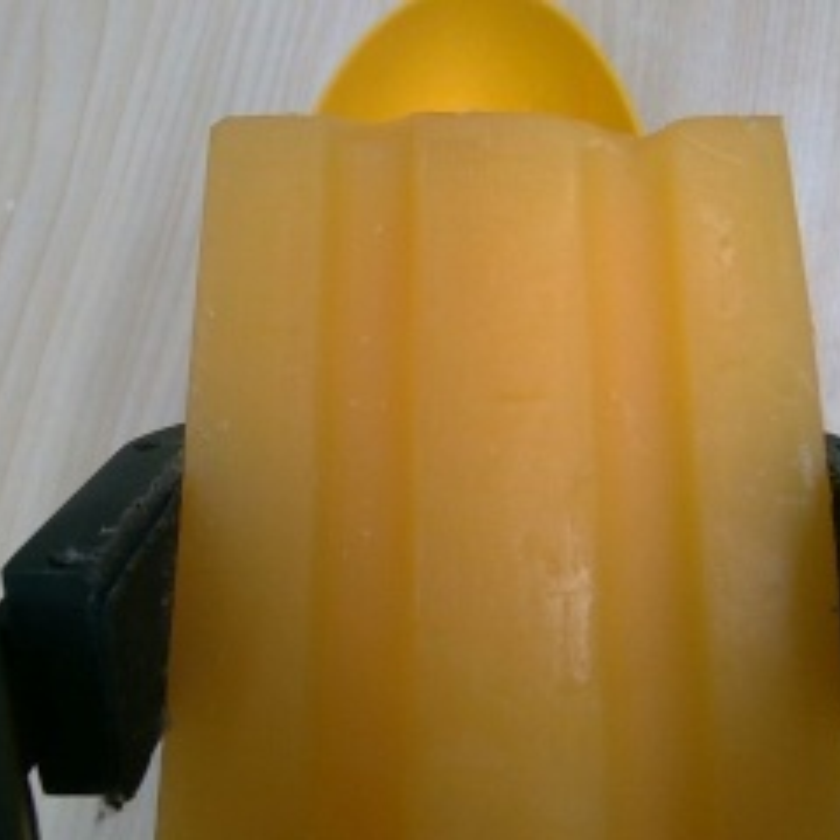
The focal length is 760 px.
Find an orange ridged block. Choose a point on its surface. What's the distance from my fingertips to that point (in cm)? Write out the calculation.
Where the fingertips would meet: pixel (485, 470), depth ≈ 11.4 cm
Orange ridged block: pixel (509, 638), depth ≈ 7.4 cm
Forward = object depth - fingertip depth = 7.4 - 11.4 = -4.0 cm
Right of the fingertips ≈ -0.1 cm
Down from the fingertips ≈ 1.4 cm
Straight-line distance = √(forward² + right² + down²) = √((-4.0)² + (-0.1)² + 1.4²) = 4.2 cm
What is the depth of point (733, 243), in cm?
8.2
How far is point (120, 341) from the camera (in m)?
0.220
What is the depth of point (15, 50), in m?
0.240
